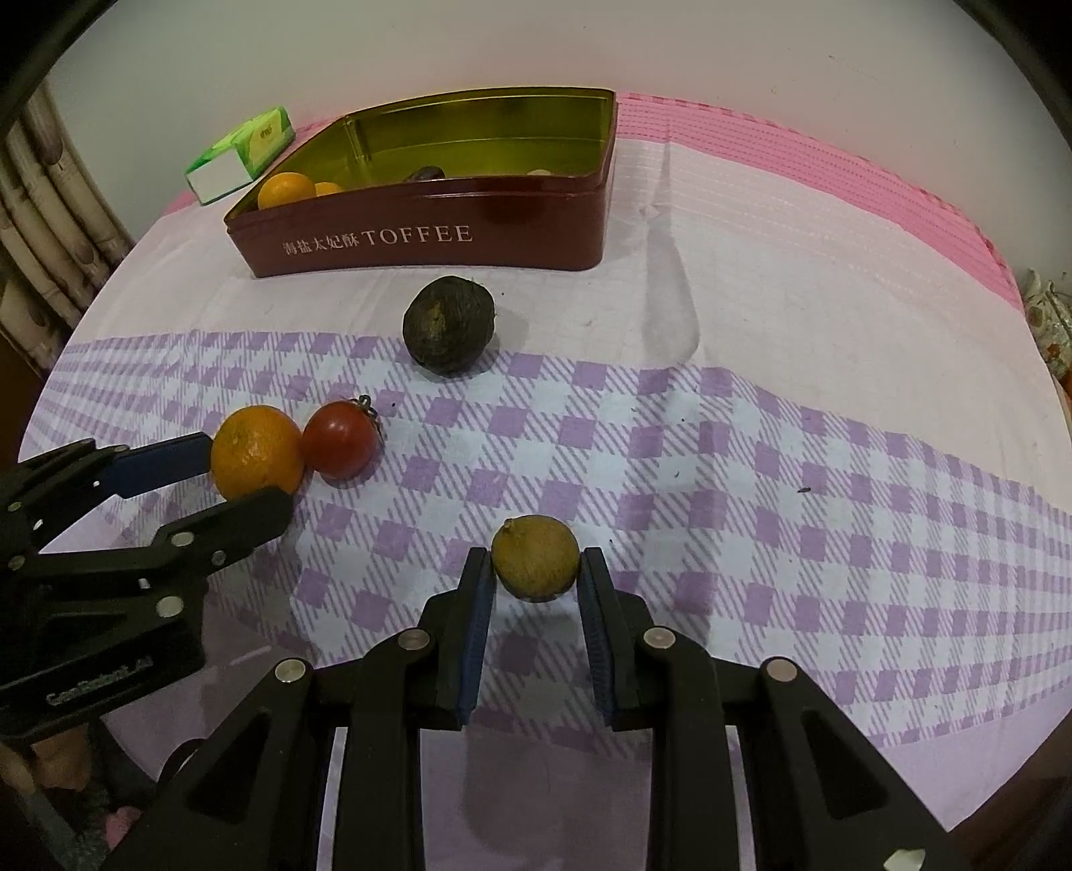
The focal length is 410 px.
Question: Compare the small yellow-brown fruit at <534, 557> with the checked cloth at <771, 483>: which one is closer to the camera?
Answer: The small yellow-brown fruit sits closer.

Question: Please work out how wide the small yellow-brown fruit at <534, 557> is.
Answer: I'd put it at 2.5 cm.

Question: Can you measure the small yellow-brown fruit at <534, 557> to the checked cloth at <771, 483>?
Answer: 9.0 cm or so.

